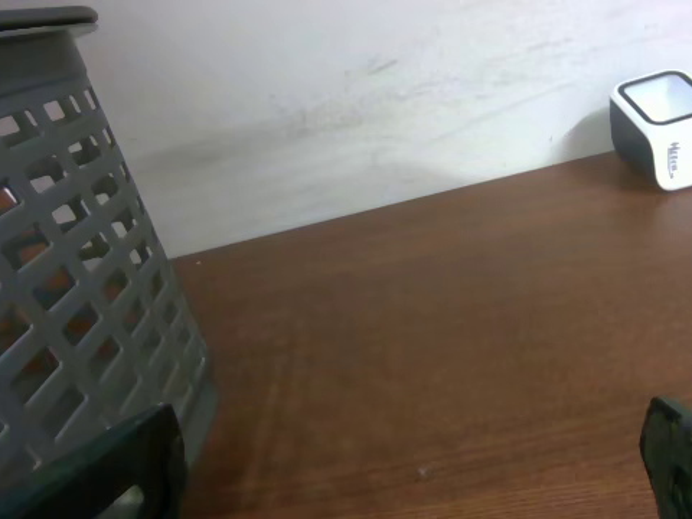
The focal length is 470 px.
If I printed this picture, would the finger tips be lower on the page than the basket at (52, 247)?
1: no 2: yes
2
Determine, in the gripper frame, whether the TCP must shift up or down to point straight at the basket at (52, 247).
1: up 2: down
2
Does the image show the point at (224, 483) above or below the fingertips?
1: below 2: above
1
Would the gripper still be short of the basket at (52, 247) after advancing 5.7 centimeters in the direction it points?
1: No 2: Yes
2
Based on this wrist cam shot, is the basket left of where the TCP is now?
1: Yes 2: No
1
